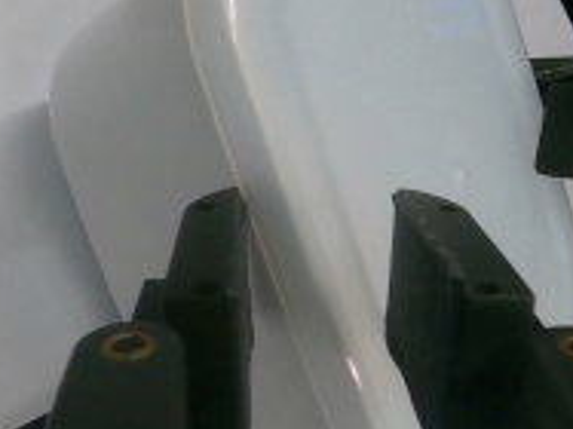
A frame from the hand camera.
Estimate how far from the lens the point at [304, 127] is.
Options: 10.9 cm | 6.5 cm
10.9 cm
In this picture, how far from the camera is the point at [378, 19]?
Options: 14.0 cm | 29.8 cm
14.0 cm
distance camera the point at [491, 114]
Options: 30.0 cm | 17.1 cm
17.1 cm
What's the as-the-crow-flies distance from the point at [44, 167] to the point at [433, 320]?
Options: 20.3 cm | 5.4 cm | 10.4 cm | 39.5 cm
10.4 cm
